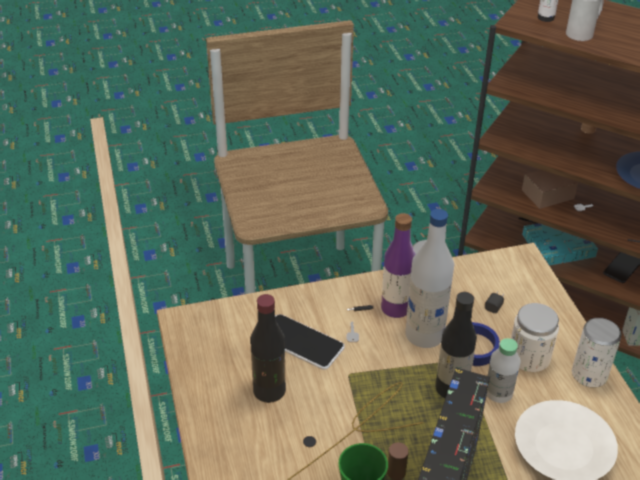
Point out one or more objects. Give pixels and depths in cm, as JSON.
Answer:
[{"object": "jar", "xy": [535, 336], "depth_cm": 169.2}, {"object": "bottle", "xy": [267, 353], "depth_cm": 160.7}]

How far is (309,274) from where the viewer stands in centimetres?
312.3

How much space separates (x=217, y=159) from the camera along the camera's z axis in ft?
9.28

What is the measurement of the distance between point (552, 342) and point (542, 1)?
1109mm

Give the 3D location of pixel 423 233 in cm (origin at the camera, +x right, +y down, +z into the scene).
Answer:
(36.2, -2.3, 328.4)

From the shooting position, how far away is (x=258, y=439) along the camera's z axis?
163.4 cm

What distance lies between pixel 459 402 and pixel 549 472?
0.24m

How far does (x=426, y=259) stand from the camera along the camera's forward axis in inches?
65.73

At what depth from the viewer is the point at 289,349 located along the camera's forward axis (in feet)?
5.84

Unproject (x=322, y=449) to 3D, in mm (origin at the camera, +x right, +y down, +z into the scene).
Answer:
(4, 361, 1620)

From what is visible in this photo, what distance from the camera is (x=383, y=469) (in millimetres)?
1508

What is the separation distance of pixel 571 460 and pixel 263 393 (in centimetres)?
54.5

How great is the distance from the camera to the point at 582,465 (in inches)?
62.77

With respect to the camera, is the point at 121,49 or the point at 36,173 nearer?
the point at 36,173

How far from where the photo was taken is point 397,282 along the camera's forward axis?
1793 mm

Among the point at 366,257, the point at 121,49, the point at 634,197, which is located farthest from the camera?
the point at 121,49

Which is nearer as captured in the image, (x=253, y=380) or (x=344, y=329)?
(x=253, y=380)

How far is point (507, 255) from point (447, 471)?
2.421ft
